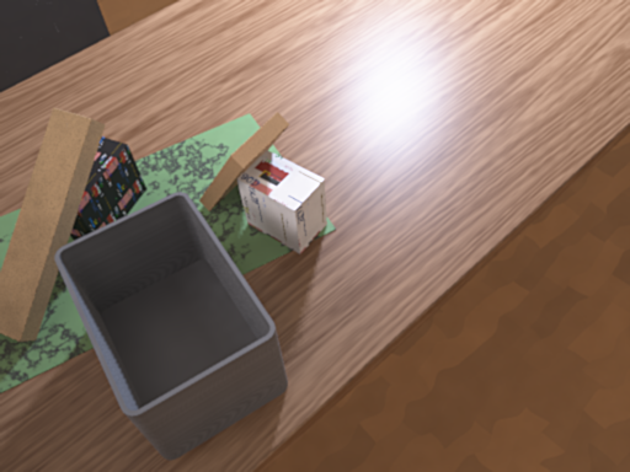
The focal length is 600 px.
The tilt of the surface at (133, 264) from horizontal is 90 deg.
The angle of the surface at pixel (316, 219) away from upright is 0 deg.
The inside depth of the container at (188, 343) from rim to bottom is 11 cm.
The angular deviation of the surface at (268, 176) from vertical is 90 deg.
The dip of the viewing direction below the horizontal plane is 54 deg.
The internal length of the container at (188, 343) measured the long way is 18 cm.
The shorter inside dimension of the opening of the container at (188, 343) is 13 cm.
